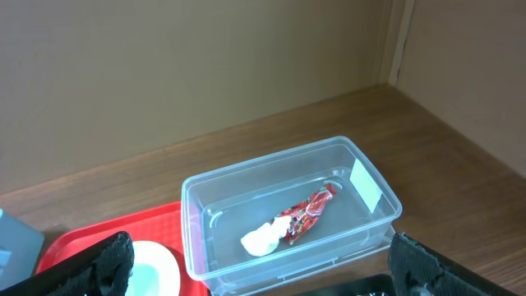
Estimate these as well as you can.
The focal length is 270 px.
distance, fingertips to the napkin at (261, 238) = 35.7 centimeters.
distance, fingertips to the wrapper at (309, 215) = 40.2 centimeters.
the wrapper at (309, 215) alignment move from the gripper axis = Right: 8.5 centimeters, down: 23.8 centimeters.
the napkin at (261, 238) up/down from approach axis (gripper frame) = Down: 24.4 centimeters.
